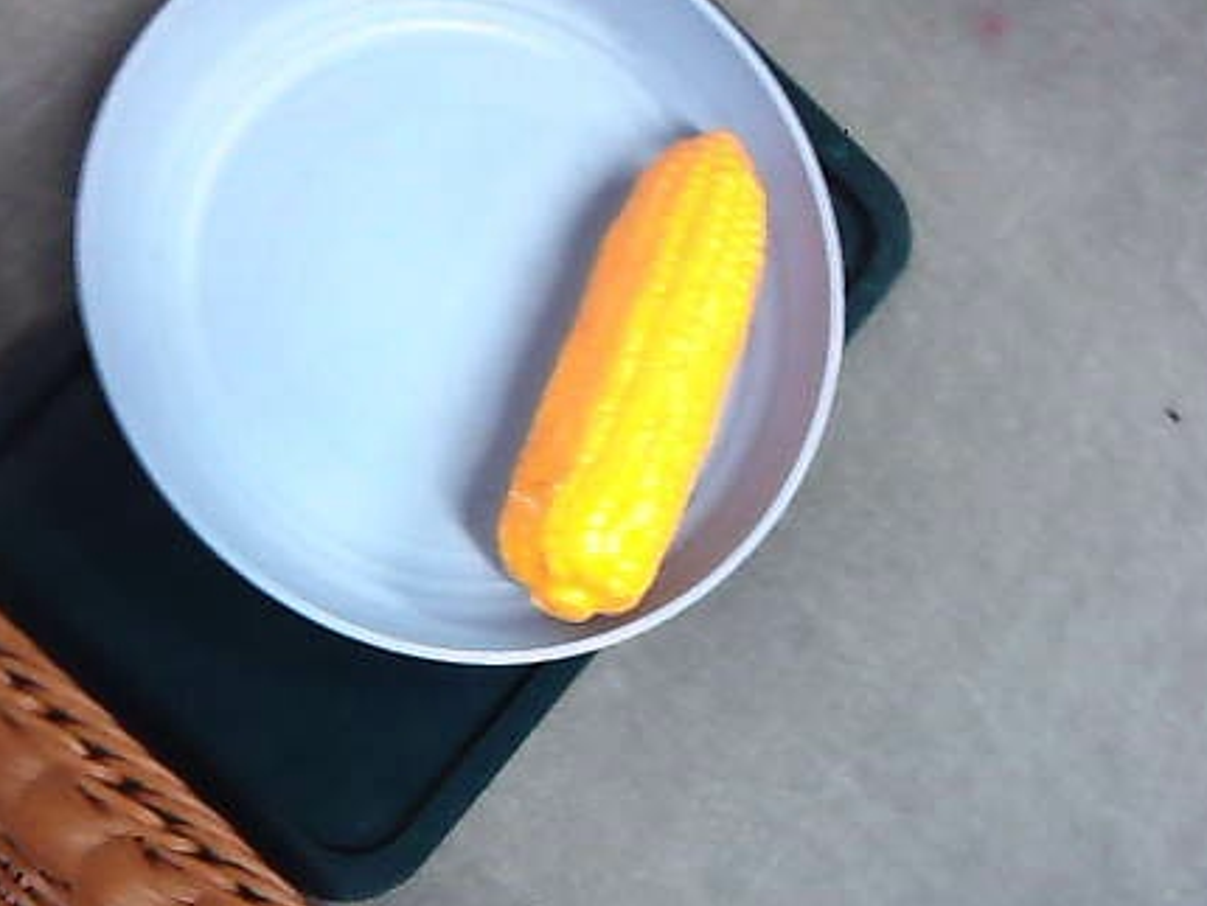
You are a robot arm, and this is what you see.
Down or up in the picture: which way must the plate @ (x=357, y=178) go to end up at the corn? down
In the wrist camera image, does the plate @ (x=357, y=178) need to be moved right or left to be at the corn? right
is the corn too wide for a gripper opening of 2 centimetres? yes
